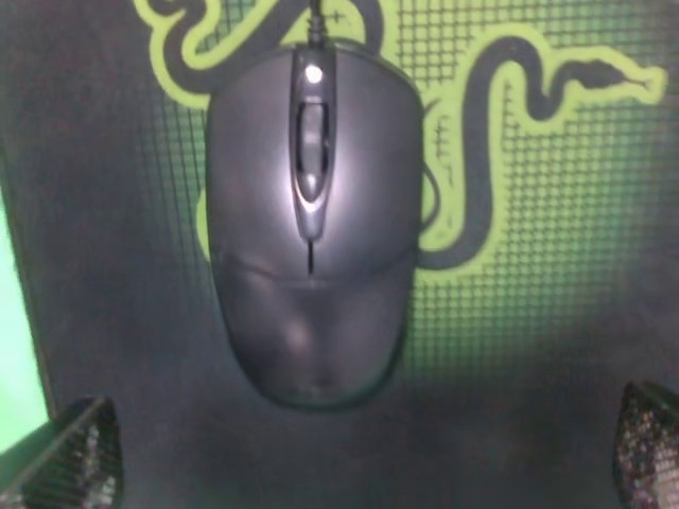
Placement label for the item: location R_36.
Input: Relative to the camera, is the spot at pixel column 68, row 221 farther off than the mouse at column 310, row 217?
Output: yep
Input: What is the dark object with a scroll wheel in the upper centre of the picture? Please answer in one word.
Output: Mouse
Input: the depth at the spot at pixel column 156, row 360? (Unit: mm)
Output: Its depth is about 215 mm.
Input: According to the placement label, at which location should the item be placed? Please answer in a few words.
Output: Location R_36
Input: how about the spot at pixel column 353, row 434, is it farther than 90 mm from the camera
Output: yep
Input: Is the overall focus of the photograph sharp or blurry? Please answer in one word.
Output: Blurry
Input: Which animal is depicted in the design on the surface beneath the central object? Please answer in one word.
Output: Snake
